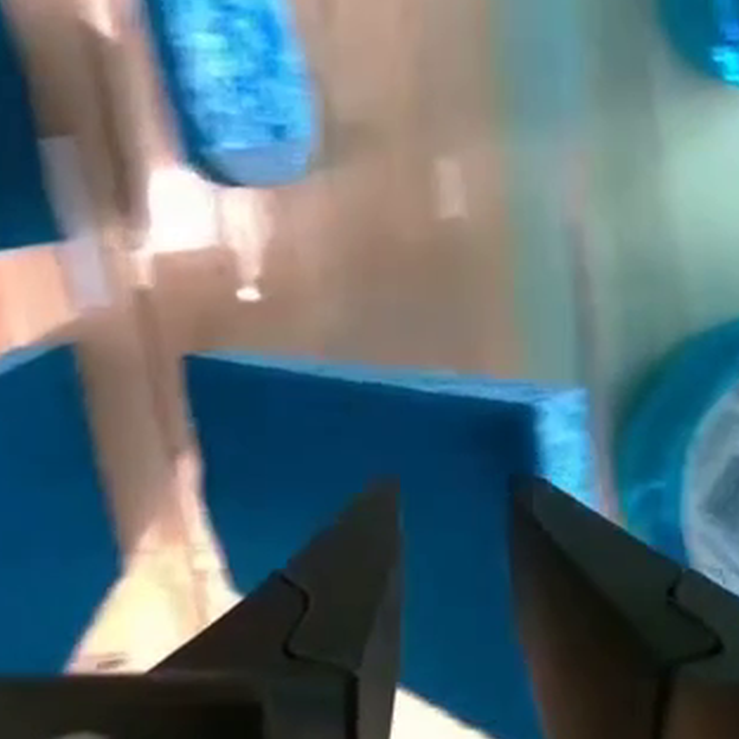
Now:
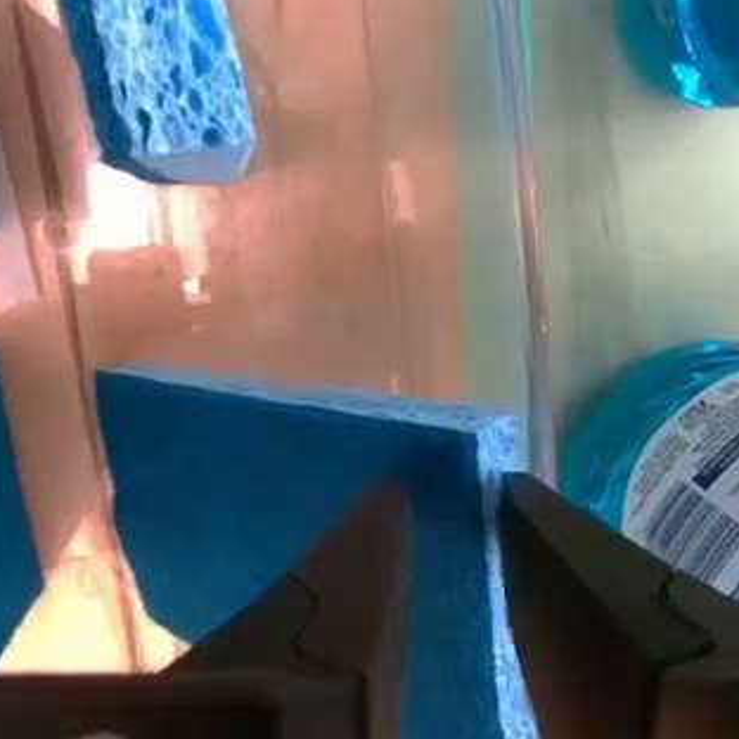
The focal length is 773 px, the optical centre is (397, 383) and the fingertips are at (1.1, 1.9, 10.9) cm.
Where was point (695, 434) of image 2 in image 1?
out of view
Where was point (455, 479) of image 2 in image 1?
[521, 450]
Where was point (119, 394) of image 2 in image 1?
[208, 376]
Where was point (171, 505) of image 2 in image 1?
[257, 480]
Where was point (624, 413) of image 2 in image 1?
[681, 387]
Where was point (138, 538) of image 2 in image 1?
[227, 512]
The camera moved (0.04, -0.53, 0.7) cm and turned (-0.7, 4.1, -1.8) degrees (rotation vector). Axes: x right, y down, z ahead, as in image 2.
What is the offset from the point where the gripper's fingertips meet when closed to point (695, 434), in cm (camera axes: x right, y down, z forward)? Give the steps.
Same point in image 1: out of view, so can't triangulate
Estimated depth ≈ 16.3 cm
Right of the camera = (x - centre x) * depth / focal length = (695 - 397) * 16.3 / 773 = 6.3 cm
Down from the camera = (y - centre y) * depth / focal length = (434 - 383) * 16.3 / 773 = 1.1 cm
From the fingertips = (right, down, depth) - fingertips = (6.3, 1.1, 16.3) - (1.1, 1.9, 10.9) = (5.2, -0.8, 5.4) cm
Would closing now pinch that exact spot? no
